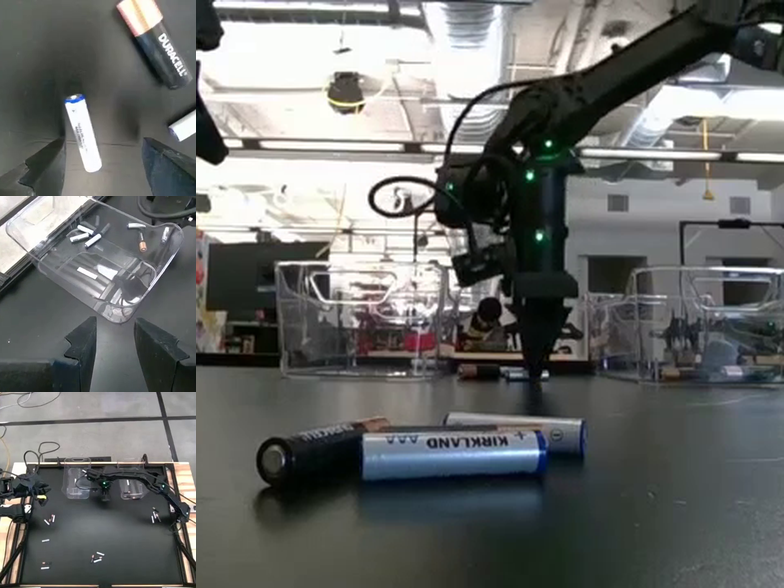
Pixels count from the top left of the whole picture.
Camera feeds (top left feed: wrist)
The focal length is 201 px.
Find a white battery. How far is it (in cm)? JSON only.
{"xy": [83, 132], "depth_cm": 10.5}
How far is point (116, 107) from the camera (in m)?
0.111
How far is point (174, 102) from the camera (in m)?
0.113
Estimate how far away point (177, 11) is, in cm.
9.7
